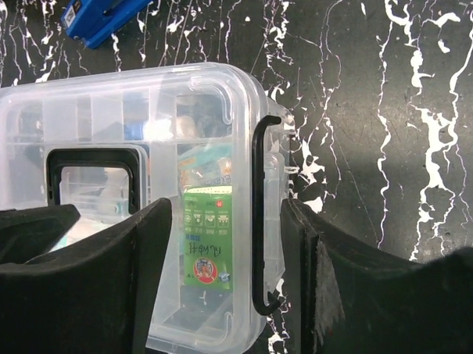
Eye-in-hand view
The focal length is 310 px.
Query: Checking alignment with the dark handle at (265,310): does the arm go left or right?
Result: right
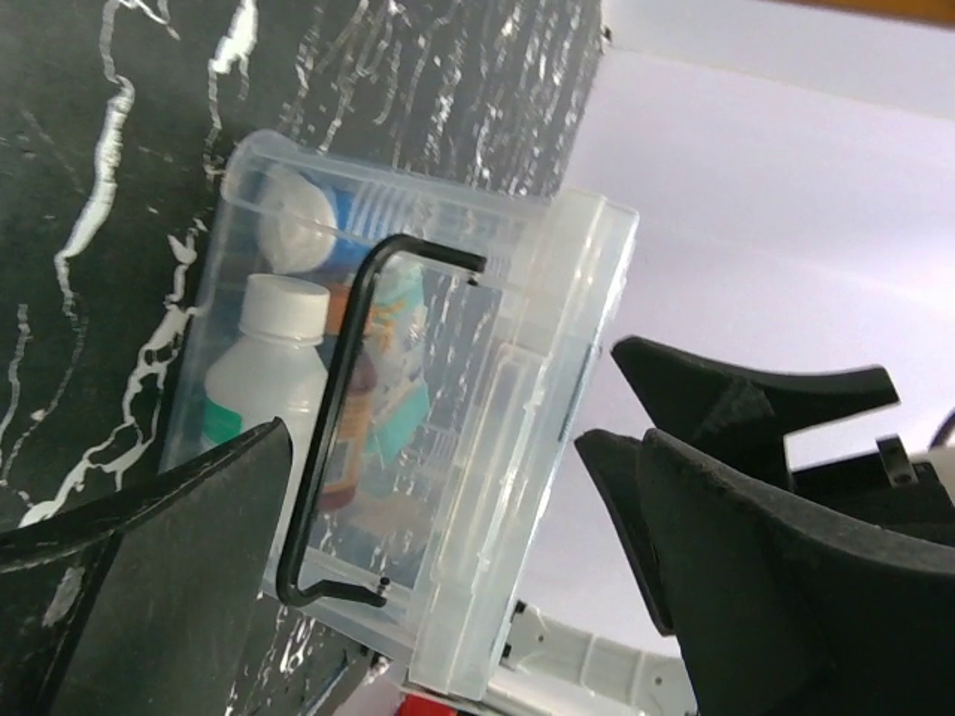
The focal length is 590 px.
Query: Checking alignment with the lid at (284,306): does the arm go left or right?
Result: left
